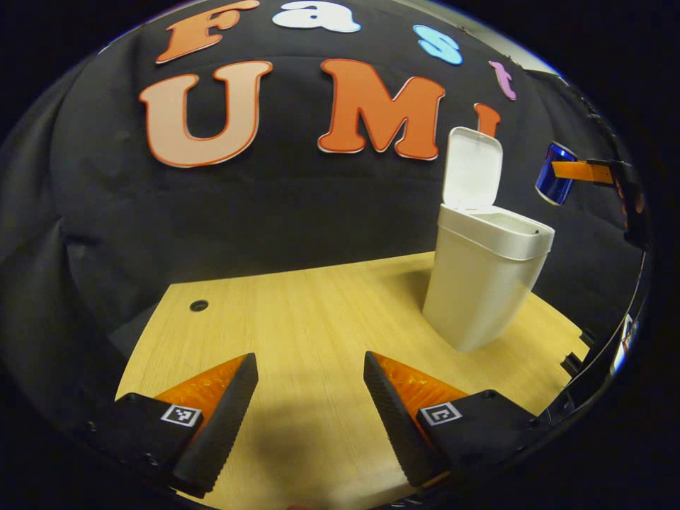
Q: Compute the depth of the wooden desktop at (311, 319) in camera coordinates. A rough figure will do.
A: 50 centimetres
Q: What depth would a depth sensor at the camera report for the bin at (484, 282)? A rough figure will do.
A: 32 centimetres
Q: Distance from camera to the point at (349, 323): does it exceed 31 centimetres? True or false?
A: True
Q: Would you say the point at (273, 367) or the point at (173, 263) is farther from the camera?
A: The point at (173, 263)
Q: Compute the depth of the point at (293, 428) in camera coordinates. A rough figure will do.
A: 24 centimetres
